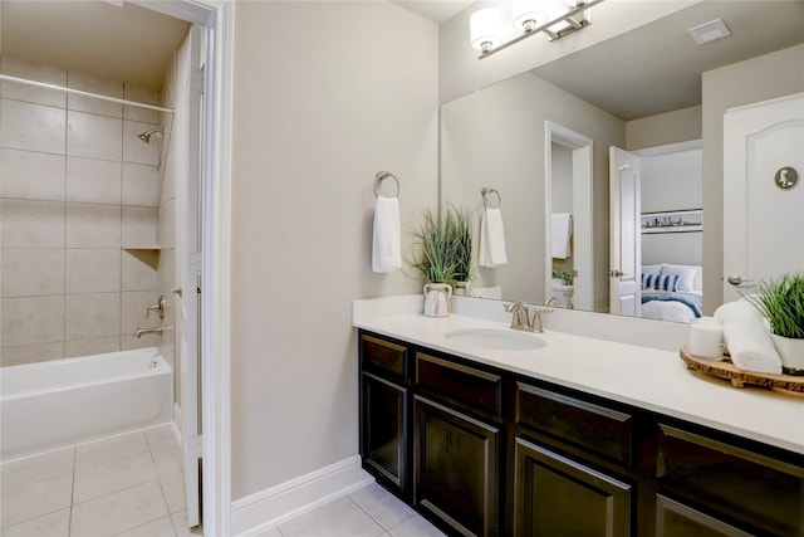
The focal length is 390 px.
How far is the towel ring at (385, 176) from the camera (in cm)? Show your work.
Edge pixels: (373, 185), (400, 185)
Real size ≈ 14.3 cm
Apparent size = 400 - 373 = 27 px
Depth = focal length * real size / apparent size = 390 * 14.3 / 27 = 206.6 cm
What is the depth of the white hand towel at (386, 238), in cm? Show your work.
Edge pixels: (386, 197), (386, 273)
Real size ≈ 37.9 cm
Apparent size = 273 - 197 = 76 px
Depth = focal length * real size / apparent size = 390 * 37.9 / 76 = 194.5 cm
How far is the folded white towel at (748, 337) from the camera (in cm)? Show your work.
Edge pixels: (737, 300), (766, 374)
Real size ≈ 20.4 cm
Apparent size = sqrt((766 - 737)^2 + (374 - 300)^2) = 79 px
Depth = focal length * real size / apparent size = 390 * 20.4 / 79 = 100.7 cm
